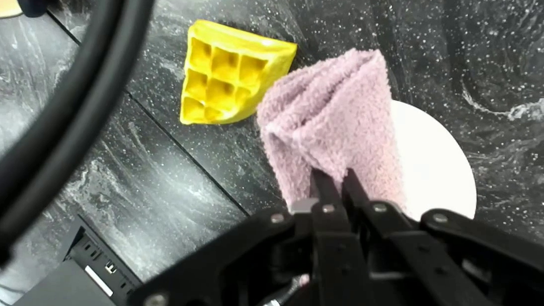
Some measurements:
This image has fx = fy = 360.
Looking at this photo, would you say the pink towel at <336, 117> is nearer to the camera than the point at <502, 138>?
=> Yep
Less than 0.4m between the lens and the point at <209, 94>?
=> Yep
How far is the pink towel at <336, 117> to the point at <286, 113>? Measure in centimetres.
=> approx 2.4cm
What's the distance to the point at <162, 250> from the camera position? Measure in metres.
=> Approximately 0.432m.
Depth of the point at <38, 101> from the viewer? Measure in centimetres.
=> That's 43.2cm.
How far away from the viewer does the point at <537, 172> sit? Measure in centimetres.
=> 22.9cm.
